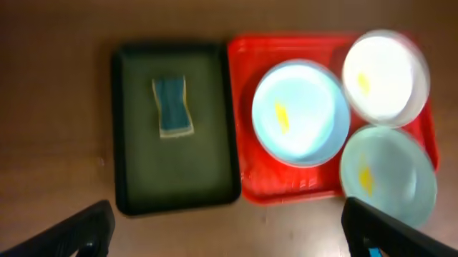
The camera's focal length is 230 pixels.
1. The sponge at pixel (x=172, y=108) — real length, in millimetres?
98 millimetres.
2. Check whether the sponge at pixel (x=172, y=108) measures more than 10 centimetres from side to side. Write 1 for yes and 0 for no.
0
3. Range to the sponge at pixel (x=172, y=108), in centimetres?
37.8 centimetres.
